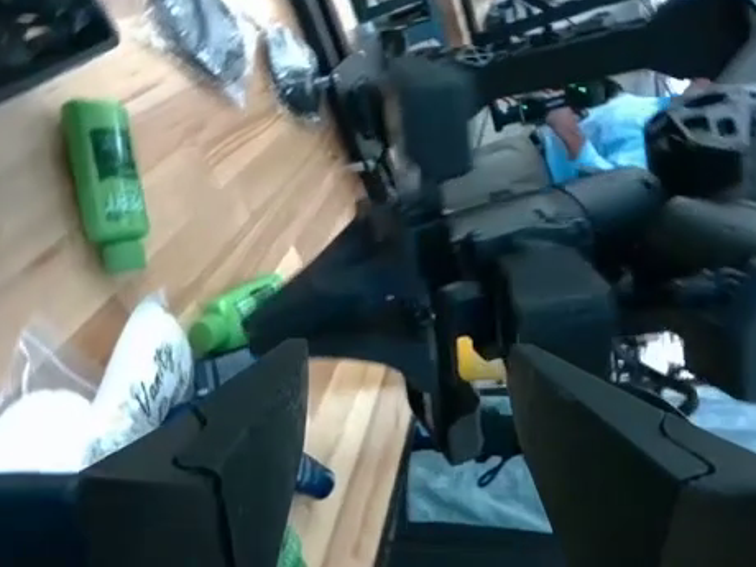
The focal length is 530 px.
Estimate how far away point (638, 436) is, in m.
0.065
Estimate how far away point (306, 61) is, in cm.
58.7
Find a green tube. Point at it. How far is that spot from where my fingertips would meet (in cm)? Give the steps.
Where the fingertips would meet: at (407, 371), depth ≈ 11.0 cm
Green tube: at (106, 176), depth ≈ 30.5 cm
Forward = object depth - fingertip depth = 30.5 - 11.0 = 19.5 cm
Right of the fingertips ≈ -15.6 cm
Down from the fingertips ≈ -7.8 cm
Distance = sqrt(forward^2 + right^2 + down^2) = sqrt(19.5^2 + (-15.6)^2 + (-7.8)^2) = 26.2 cm
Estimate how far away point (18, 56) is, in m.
0.278
